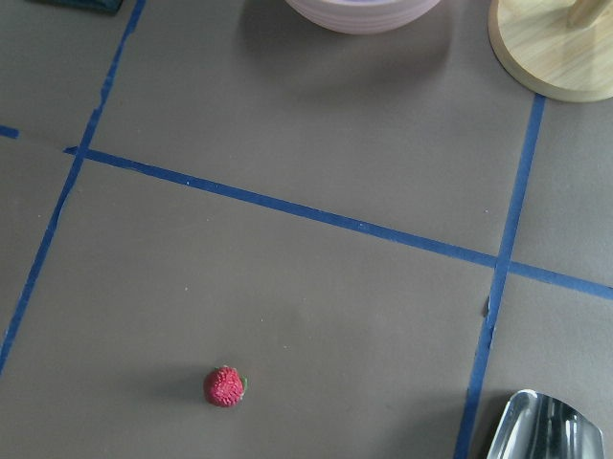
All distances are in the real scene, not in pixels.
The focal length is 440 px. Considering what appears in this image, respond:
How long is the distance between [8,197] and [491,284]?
0.452m

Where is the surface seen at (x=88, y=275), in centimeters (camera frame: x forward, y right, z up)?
(40.3, -20.0, -4.4)

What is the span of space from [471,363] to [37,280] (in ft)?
1.277

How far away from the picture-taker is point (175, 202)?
40.9 cm

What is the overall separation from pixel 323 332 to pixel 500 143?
0.227m

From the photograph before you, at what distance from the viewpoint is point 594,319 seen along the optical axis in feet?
1.171

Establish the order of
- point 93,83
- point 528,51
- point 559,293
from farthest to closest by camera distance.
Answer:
point 93,83 > point 528,51 > point 559,293

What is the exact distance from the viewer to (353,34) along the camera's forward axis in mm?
424

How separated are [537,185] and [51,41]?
49.4 centimetres

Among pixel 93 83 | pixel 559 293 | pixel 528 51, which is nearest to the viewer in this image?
pixel 559 293

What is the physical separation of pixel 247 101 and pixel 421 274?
22.7 centimetres

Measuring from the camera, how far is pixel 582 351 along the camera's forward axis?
1.160 feet

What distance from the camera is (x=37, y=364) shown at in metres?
0.392

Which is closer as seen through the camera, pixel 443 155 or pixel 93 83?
pixel 443 155

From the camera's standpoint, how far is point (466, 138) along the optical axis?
15.55 inches

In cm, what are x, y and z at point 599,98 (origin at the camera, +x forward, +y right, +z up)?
(38.7, 25.6, 11.4)

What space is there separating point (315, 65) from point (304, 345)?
0.259m

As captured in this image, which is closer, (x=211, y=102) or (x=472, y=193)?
(x=472, y=193)

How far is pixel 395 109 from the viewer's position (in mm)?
406

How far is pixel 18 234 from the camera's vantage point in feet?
1.369

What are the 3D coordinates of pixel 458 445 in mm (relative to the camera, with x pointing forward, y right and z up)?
(349, 119, -172)

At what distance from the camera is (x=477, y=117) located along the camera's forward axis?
1.304ft

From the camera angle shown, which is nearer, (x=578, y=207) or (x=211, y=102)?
(x=578, y=207)
